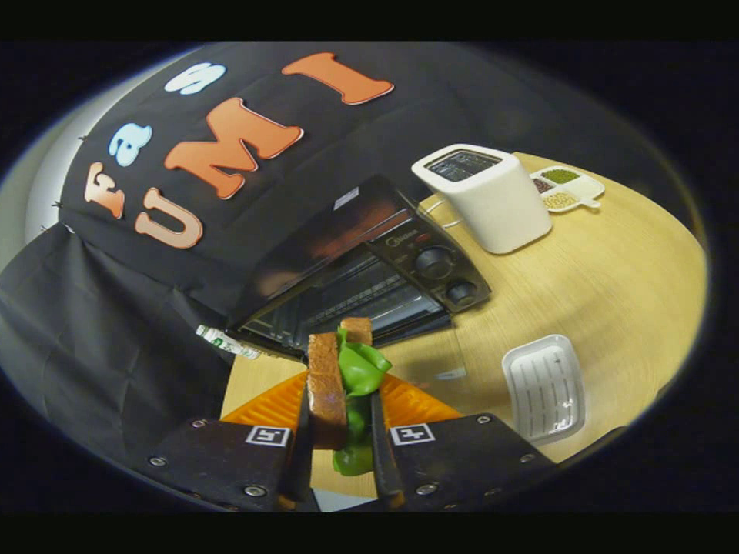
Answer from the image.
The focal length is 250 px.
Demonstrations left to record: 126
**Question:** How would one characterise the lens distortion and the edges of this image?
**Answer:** The image shows strong fisheye distortion, with a rounded field of view that fades to black at the edges.

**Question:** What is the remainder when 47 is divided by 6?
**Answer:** The remainder is 5.

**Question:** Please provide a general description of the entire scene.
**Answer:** A gripper with orange fingers holds pieces resembling bread together with a green, leaf-like item above a table. Behind it stand a black oven, a white appliance and pale dishes, one of which contains small piles of differently coloured contents. A dark cloth backdrop decorated with large orange and pale blue letters fills the background.

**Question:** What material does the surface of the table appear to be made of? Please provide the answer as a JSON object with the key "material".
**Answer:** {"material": "wood"}

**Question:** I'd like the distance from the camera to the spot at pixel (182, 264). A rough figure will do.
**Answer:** About 82 centimetres.

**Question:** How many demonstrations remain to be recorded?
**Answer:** There are 126 demonstrations left to record.

